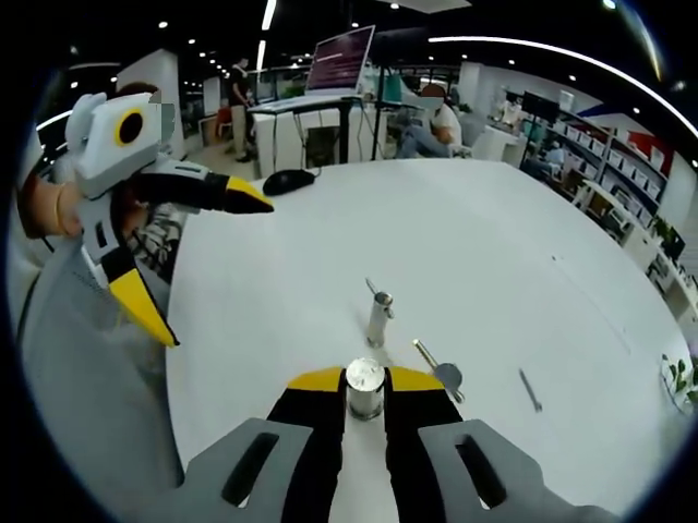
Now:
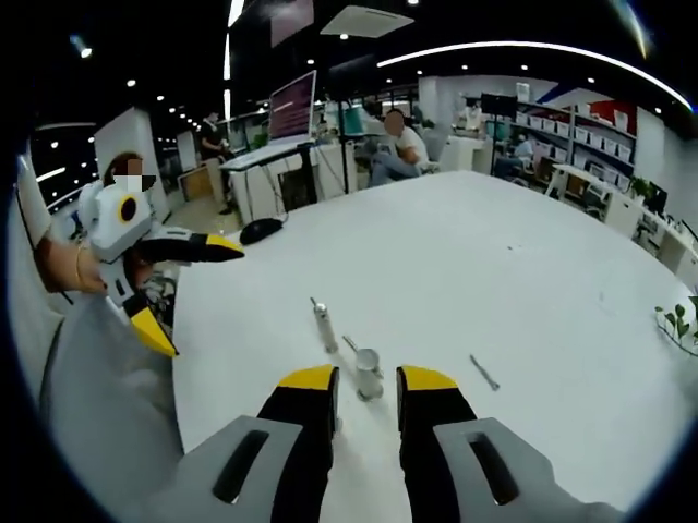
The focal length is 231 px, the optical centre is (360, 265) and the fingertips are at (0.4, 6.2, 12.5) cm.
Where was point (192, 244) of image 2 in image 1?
[207, 186]
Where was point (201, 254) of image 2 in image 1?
[215, 201]
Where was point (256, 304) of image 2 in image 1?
[276, 271]
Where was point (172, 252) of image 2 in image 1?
[179, 193]
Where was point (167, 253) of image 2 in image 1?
[171, 194]
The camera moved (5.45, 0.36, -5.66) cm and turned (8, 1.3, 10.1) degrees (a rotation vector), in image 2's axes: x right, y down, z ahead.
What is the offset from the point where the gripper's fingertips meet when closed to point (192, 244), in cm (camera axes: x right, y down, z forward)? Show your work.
In image 1: (207, 186)
Lens distortion: too large to triangulate
Estimated depth ≈ 21.2 cm
Right of the camera ≈ -19.2 cm
Down from the camera ≈ -2.3 cm
From the fingertips = (right, down, depth) − fingertips = (-19.2, -2.3, 21.2) − (0.4, 6.2, 12.5) = (-19.6, -8.5, 8.7) cm
Would the fingertips close on that exact spot? no
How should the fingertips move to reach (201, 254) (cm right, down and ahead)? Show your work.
In image 1: (215, 201)
Lens distortion: too large to triangulate
Estimated depth ≈ 21.9 cm
Right of the camera ≈ -18.2 cm
Down from the camera ≈ -1.2 cm
From the fingertips = (right, down, depth) − fingertips = (-18.2, -1.2, 21.9) − (0.4, 6.2, 12.5) = (-18.6, -7.4, 9.4) cm
Would the fingertips close on that exact spot? no
